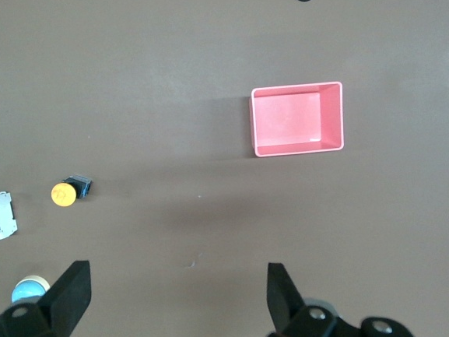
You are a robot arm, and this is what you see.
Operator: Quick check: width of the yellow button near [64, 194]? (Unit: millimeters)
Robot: 39mm
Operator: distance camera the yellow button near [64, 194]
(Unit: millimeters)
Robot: 479mm
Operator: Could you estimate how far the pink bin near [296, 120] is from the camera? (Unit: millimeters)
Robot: 546mm
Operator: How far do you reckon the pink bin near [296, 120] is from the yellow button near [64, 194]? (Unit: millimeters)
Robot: 417mm
